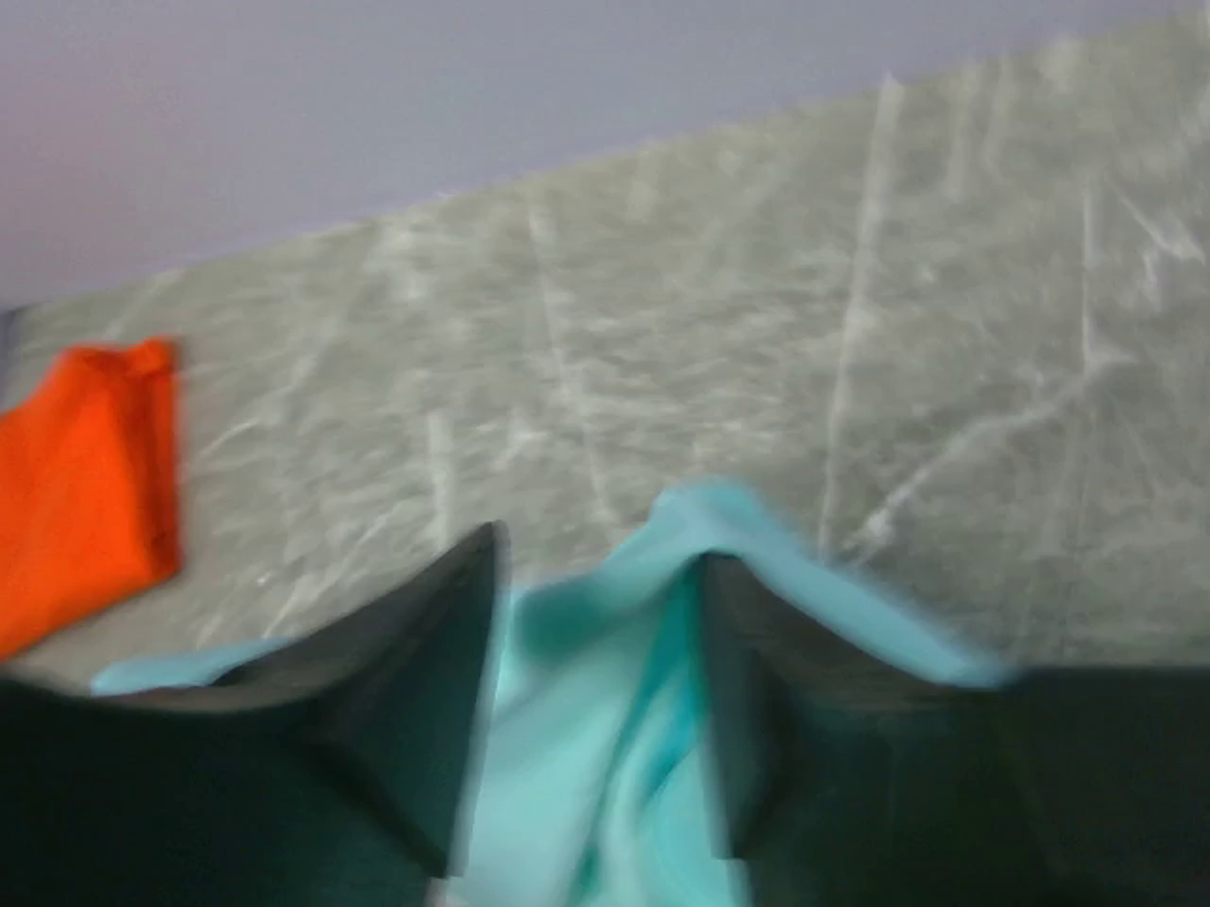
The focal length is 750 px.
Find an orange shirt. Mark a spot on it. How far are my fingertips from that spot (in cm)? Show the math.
Where the fingertips would meet: pixel (593, 542), depth ≈ 14.9 cm
Orange shirt: pixel (87, 482), depth ≈ 55.0 cm
Forward = object depth − fingertip depth = 55.0 − 14.9 = 40.1 cm
Right of the fingertips ≈ -39.2 cm
Down from the fingertips ≈ 0.6 cm
Total distance = √(forward² + right² + down²) = √(40.1² + (-39.2)² + 0.6²) = 56.1 cm
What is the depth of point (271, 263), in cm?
59.1
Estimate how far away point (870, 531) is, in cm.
38.7
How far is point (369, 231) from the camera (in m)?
0.56
